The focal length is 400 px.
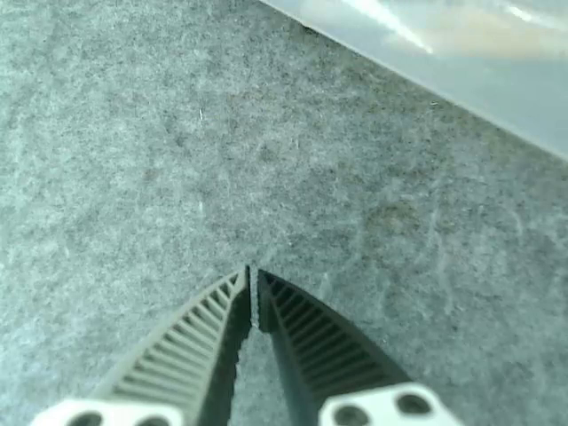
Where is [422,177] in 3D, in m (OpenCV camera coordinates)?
(0.059, -0.015, 0.169)

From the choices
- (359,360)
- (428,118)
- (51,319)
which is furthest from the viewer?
(428,118)

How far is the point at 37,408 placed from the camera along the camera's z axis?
0.14 metres

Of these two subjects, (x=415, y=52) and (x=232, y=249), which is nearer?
(x=232, y=249)

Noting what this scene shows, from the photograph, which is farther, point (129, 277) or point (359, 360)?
point (129, 277)

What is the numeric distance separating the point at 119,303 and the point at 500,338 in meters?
0.14

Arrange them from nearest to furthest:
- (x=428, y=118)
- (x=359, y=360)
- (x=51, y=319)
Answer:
(x=359, y=360) < (x=51, y=319) < (x=428, y=118)

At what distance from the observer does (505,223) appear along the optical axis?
16.4 centimetres

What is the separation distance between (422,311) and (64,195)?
0.15 meters

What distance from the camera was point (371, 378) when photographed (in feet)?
0.28

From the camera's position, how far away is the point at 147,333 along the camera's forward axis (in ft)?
0.49

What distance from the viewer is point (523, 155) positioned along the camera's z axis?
17.3 centimetres

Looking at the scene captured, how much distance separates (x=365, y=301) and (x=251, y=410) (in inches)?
2.25

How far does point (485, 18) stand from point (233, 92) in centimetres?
12.2

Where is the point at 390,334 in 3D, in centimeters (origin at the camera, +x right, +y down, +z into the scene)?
(4.1, 4.6, 15.1)

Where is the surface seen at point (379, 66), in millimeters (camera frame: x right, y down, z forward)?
(44, -67, 184)

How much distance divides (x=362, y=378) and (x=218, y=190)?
0.335 ft

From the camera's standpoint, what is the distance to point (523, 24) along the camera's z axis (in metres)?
0.18

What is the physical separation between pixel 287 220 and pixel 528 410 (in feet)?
0.37

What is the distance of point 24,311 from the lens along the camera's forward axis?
15.0 cm

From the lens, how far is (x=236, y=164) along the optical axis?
0.17m

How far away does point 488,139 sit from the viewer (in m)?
0.17
